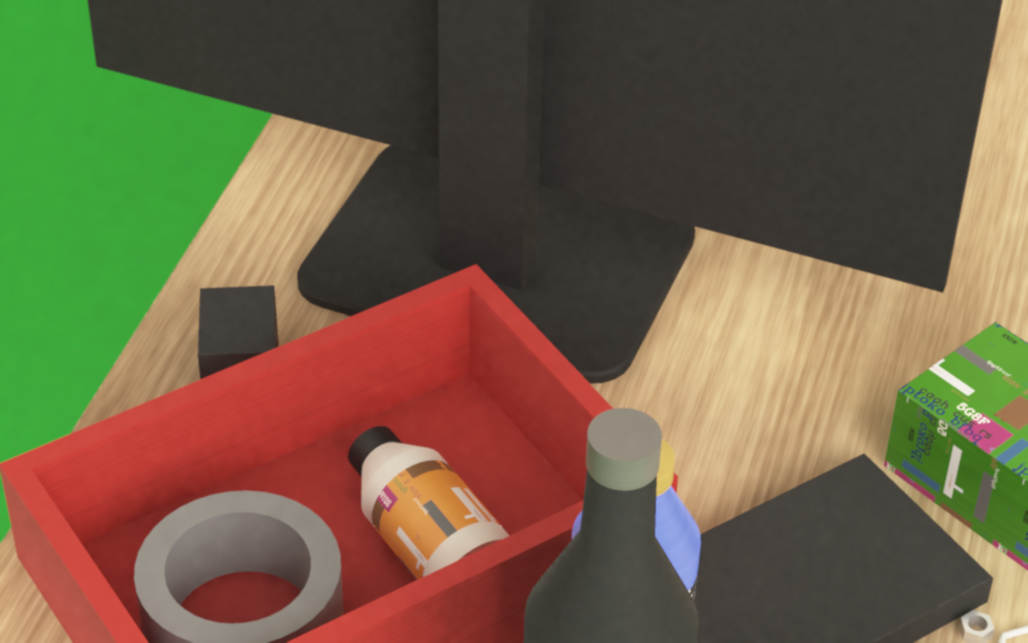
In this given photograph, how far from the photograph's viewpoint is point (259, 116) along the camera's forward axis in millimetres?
2899

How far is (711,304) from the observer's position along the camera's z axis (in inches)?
55.64

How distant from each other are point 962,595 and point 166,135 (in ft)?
5.991

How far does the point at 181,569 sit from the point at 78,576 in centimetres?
7.7

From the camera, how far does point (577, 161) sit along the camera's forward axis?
53.35 inches

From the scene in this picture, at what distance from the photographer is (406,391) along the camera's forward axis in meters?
1.337

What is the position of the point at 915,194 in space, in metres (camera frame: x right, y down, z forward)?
(0.226, -0.071, 1.276)

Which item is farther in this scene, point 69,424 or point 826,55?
point 69,424

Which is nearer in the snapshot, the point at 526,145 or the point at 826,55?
the point at 826,55

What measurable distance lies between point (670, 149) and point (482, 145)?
0.365ft

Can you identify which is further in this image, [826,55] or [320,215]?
[320,215]

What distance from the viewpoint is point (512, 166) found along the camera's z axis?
1.341 meters

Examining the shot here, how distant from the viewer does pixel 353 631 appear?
1.123m

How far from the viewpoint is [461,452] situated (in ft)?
4.307

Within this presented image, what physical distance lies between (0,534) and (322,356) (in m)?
1.198

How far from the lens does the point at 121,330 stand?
2605 millimetres

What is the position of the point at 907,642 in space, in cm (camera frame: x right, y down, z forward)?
(21.1, 17.2, 121.5)

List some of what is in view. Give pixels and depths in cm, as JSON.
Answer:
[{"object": "box", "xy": [834, 567], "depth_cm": 122.9}]
